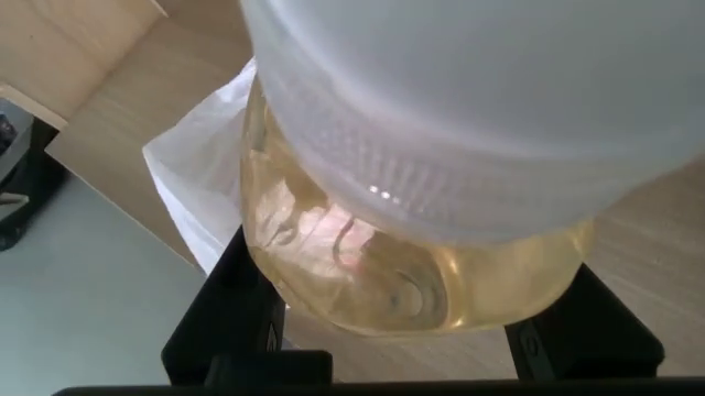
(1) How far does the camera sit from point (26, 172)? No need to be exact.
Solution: Close to 1.5 meters.
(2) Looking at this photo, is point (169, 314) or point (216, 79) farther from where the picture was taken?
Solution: Point (169, 314) is deeper.
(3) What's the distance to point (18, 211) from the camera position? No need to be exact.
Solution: Its depth is about 1.5 meters.
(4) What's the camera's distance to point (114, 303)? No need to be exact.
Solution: Point (114, 303) sits about 1.3 meters away.
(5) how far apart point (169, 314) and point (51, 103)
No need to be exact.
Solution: About 0.9 meters, straight-line.
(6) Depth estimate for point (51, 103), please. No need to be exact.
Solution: 0.6 meters or so.
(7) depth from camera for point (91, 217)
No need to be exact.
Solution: Approximately 1.5 meters.
